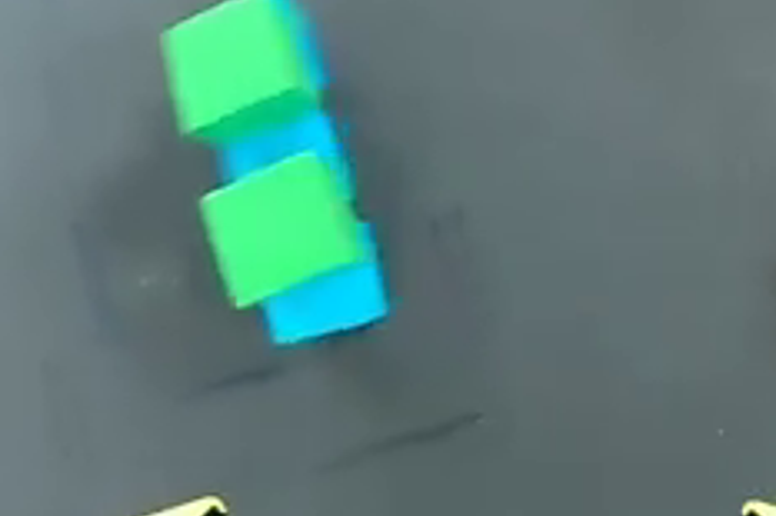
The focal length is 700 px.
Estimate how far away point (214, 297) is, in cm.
22.7
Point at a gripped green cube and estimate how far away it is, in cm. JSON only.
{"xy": [284, 224], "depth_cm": 16.7}
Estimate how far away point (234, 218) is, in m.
0.17
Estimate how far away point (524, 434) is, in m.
0.22
